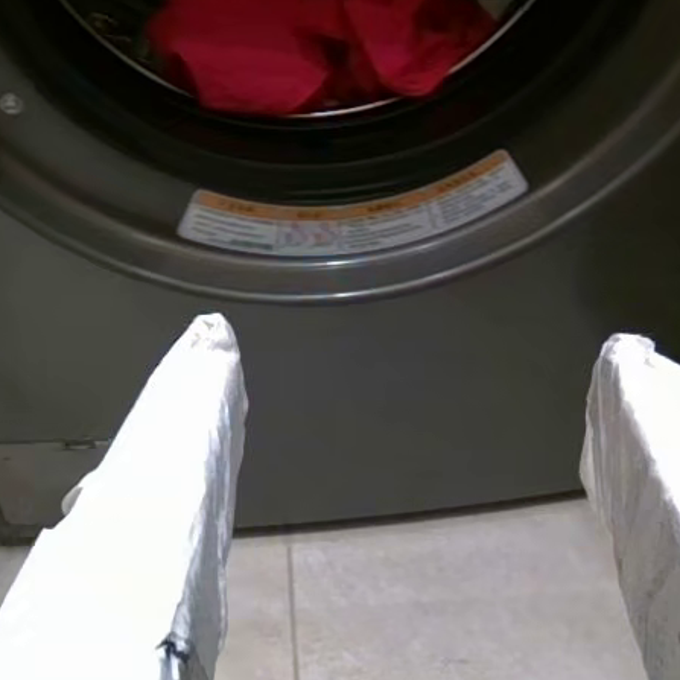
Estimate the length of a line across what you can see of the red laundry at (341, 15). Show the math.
True span ≈ 23.6 cm
Edge pixels: (166, 0), (491, 29)
Span in pixels = √((491 - 166)² + (29 - 0)²) = 326 px
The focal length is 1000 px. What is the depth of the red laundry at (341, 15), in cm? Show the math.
Depth = focal length · true span / span in pixels = 1000 · 23.6 / 326 = 72.4 cm
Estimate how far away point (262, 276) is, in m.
0.696
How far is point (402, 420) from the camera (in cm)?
81.1
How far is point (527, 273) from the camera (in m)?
0.715
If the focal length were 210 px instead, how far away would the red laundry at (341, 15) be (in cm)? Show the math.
Depth = focal length · true span / span in pixels = 210 · 23.6 / 326 = 15.2 cm
